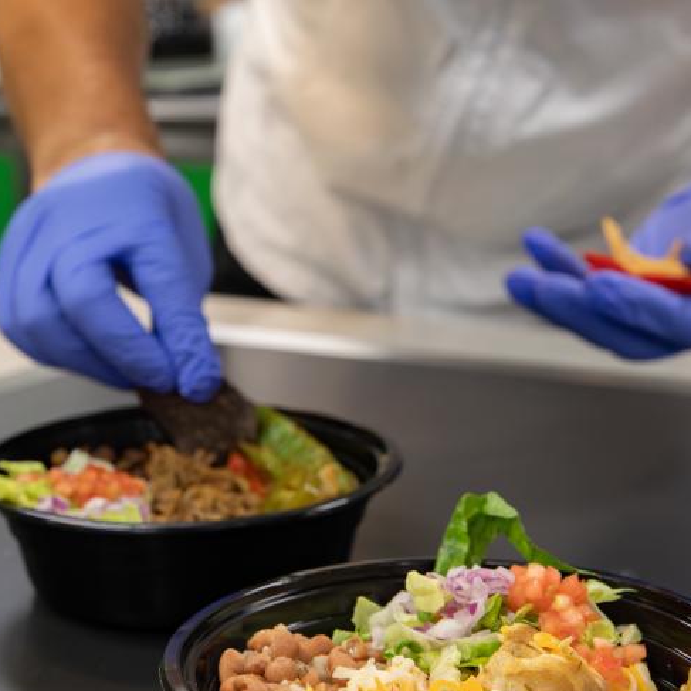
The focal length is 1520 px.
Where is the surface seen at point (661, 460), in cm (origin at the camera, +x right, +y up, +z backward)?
(26, -10, -128)

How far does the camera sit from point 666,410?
1415 millimetres

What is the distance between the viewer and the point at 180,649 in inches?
28.2

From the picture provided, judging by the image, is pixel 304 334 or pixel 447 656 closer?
pixel 447 656

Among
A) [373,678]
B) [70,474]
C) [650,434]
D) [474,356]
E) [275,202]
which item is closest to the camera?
[373,678]

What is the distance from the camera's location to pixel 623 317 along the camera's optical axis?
4.23 feet

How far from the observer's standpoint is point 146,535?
35.3 inches

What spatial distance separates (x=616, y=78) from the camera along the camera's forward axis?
165cm

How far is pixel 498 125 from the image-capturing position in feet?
5.47

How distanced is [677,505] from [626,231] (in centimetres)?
67

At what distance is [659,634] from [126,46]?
1.05 metres

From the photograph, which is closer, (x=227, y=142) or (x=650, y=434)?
(x=650, y=434)

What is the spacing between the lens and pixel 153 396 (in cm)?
116

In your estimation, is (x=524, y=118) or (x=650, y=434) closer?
(x=650, y=434)

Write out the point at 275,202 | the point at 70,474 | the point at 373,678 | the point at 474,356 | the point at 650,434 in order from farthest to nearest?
the point at 275,202, the point at 474,356, the point at 650,434, the point at 70,474, the point at 373,678

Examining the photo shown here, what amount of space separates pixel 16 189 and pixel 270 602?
108 inches

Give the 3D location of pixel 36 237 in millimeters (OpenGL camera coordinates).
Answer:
(-258, 90, -1261)

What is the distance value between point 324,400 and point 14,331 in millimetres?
328

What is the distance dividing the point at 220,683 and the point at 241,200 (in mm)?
1270

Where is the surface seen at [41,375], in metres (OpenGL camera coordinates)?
(-0.31, -0.03, -1.56)

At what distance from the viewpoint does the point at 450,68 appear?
1668 mm

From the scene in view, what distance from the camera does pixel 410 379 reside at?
4.99 feet

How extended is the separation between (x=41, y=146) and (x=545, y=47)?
21.9 inches
